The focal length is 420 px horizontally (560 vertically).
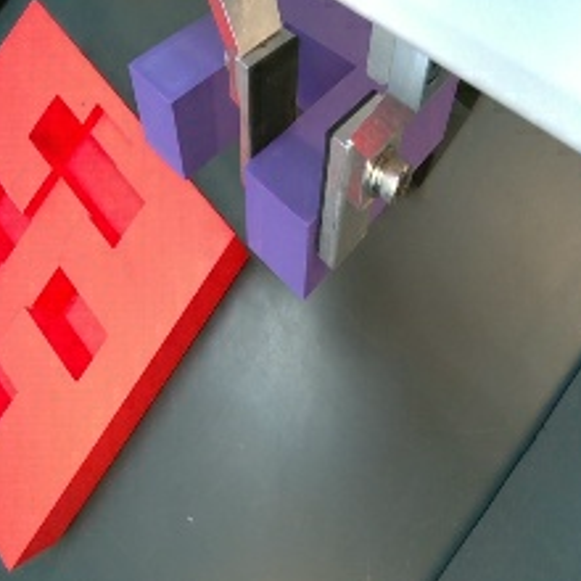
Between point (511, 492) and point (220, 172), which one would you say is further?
point (220, 172)

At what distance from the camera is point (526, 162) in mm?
318

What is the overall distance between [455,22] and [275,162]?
0.291 ft

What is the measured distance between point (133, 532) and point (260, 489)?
4.09 inches

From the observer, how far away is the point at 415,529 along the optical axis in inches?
11.66

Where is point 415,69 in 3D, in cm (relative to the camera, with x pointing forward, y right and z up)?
(10.3, 3.1, 4.1)

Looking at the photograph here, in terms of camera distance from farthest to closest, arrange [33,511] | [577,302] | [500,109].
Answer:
[500,109]
[577,302]
[33,511]

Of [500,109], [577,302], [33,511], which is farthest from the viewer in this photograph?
[500,109]

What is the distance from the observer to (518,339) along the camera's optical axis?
0.996 ft

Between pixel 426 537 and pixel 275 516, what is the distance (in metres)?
0.11

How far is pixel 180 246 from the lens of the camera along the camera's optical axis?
0.28m

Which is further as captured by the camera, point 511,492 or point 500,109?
point 500,109

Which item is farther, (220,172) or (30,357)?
(220,172)

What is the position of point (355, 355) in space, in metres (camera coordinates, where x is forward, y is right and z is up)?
(0.315, 0.049, -0.037)

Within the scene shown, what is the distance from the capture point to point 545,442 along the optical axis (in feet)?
0.93

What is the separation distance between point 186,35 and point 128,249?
0.14m

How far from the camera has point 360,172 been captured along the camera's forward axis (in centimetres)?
11.6

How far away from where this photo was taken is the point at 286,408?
1.037 feet

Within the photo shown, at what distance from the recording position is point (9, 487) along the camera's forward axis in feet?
0.91

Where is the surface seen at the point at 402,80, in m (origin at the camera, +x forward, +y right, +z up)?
(0.108, 0.029, 0.041)

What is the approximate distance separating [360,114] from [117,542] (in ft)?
1.02

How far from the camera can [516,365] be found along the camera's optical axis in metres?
0.30

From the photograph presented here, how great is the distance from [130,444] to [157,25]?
27.7cm
